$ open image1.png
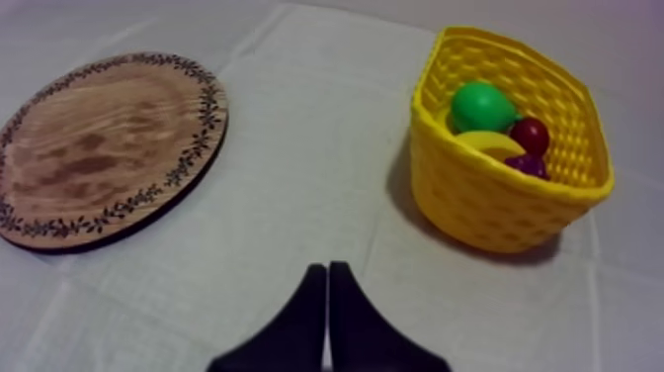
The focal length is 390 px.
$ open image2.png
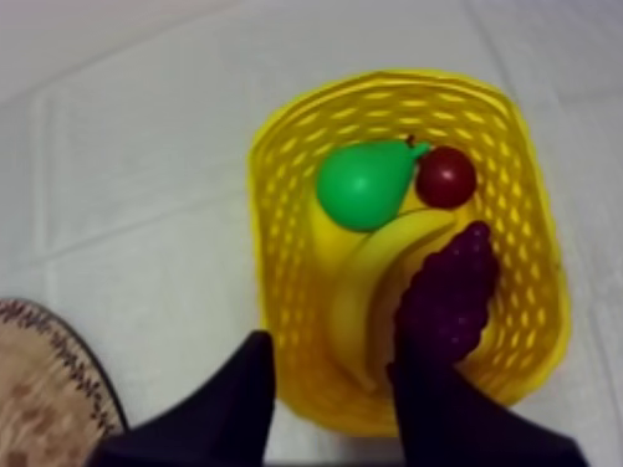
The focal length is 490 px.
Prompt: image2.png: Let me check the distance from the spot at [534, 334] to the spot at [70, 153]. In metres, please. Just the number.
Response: 0.444

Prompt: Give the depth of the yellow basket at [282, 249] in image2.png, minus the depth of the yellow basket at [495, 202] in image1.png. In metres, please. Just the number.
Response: 0.055

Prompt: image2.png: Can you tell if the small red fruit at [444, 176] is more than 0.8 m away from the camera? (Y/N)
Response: N

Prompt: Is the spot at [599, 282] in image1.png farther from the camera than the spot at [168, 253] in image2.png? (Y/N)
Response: N

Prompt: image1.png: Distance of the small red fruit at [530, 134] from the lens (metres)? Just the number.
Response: 0.377

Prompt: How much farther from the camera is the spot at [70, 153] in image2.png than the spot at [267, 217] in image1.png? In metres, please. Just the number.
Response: 0.126

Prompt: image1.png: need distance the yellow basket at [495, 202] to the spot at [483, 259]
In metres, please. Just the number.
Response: 0.076

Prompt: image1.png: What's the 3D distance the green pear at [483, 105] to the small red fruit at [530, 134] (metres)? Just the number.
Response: 0.064

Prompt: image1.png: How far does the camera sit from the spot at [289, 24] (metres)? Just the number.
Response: 0.542

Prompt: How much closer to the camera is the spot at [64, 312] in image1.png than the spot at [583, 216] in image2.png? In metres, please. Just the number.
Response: 0.124

